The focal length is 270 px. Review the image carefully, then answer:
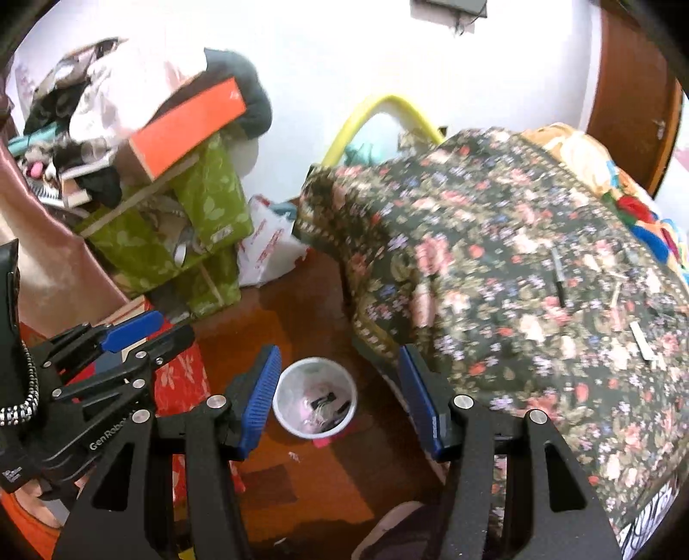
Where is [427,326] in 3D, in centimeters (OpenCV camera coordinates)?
(12.0, 5.5, 33.2)

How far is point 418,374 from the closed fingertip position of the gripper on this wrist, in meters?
0.046

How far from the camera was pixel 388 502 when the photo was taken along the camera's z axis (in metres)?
0.502

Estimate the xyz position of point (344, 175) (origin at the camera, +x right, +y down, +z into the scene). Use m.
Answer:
(0.016, -0.211, 0.484)

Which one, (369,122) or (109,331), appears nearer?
(109,331)

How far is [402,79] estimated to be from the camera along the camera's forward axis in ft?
2.803

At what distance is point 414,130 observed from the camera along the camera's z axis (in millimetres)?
1058

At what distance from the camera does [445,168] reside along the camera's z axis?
18.36 inches

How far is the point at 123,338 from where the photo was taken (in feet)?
0.443

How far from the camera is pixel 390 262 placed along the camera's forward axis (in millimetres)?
370

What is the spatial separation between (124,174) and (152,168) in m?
0.129

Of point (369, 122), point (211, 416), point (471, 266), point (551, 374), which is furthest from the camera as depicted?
point (369, 122)

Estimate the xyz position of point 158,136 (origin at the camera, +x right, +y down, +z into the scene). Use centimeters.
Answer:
(-29.7, -24.8, 31.9)

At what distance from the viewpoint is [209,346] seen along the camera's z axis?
826 mm

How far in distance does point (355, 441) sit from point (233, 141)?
1.056 meters

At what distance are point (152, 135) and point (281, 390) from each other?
579 mm

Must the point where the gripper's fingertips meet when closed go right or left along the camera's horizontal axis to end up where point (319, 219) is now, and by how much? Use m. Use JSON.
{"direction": "left", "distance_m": 0.037}

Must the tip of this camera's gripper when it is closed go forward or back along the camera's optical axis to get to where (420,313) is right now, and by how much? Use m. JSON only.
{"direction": "forward", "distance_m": 0.211}

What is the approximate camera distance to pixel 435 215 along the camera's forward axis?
38.1 centimetres

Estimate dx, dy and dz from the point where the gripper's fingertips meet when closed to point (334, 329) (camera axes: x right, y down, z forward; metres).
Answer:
(-0.007, 0.103, 0.701)

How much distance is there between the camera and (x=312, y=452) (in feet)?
1.985

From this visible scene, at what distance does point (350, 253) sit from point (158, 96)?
0.531m

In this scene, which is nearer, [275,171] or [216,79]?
[216,79]

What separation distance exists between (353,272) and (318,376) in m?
0.309

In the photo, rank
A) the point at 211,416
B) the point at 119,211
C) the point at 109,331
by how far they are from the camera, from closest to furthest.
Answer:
the point at 211,416
the point at 109,331
the point at 119,211

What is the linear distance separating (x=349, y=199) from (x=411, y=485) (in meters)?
0.691

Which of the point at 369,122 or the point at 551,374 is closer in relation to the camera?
the point at 551,374
